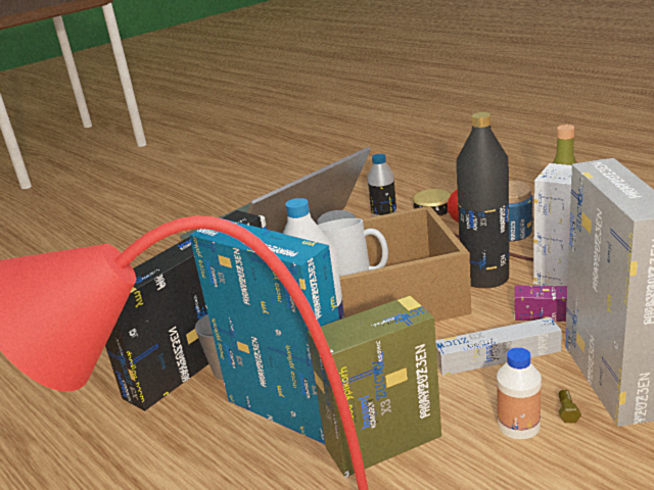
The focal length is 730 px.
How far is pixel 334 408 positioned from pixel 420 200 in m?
0.79

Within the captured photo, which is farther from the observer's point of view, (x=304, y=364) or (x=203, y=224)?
(x=304, y=364)

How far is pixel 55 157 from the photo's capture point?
2288 mm

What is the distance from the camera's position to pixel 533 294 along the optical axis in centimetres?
119.6

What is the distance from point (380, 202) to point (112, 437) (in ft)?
2.52

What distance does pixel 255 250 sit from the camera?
61.1 centimetres

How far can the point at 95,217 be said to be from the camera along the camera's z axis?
5.972 ft

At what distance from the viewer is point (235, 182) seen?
1.92 m

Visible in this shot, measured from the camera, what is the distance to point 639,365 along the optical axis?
0.93 metres

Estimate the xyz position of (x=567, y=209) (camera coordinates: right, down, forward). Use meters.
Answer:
(0.399, -0.058, 1.206)

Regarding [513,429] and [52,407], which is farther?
[52,407]

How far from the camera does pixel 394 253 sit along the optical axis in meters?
1.39

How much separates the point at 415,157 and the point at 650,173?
0.57 meters

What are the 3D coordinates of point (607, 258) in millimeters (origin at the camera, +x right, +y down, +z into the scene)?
(355, 17, 922)

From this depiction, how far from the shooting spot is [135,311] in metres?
1.07

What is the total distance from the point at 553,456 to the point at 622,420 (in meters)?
0.11

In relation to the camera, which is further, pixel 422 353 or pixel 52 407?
pixel 52 407
